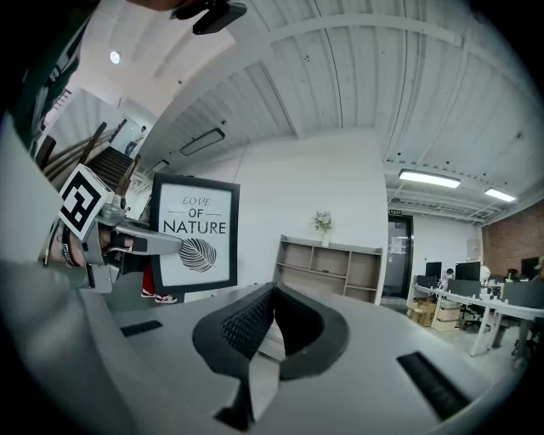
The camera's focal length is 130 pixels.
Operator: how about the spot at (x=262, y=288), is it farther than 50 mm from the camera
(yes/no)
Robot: Yes.
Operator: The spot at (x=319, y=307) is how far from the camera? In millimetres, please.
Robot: 63
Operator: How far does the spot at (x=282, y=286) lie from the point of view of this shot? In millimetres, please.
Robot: 95
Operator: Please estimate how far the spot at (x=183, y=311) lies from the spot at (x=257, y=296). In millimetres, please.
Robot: 48
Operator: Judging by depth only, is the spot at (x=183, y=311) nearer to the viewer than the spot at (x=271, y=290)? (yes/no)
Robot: Yes.
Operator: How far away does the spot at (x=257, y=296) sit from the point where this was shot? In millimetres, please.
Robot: 81
